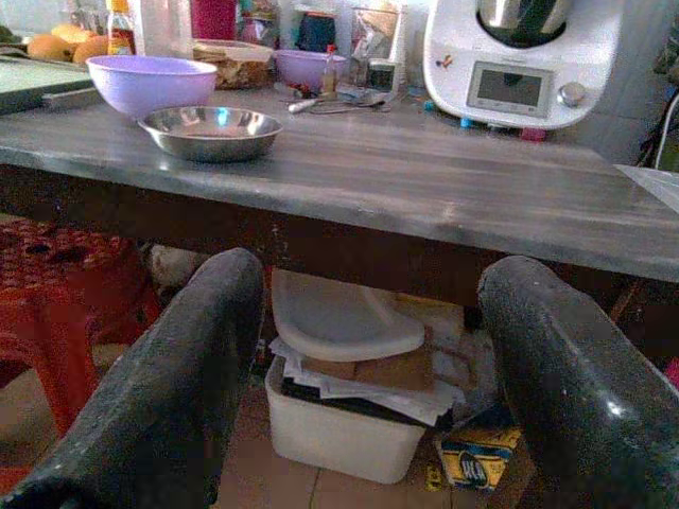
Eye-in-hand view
How far back from the lens is the spot at pixel (298, 185)?
=> 393 millimetres.
Is the spot at pixel (622, 310) farther from the camera than the spot at pixel (177, 34)?
=> Nope.
How far is the spot at pixel (651, 69) from me, looking through this camera?
=> 816 millimetres.
I'm checking: the white kitchen appliance at (520, 58) further than 1000 millimetres from the camera?
=> Nope.
Estimate the camera's range to the spot at pixel (288, 427).
=> 865 millimetres.
Tell me how far it is between the white kitchen appliance at (520, 58) and the spot at pixel (298, 185).
=> 513 millimetres.
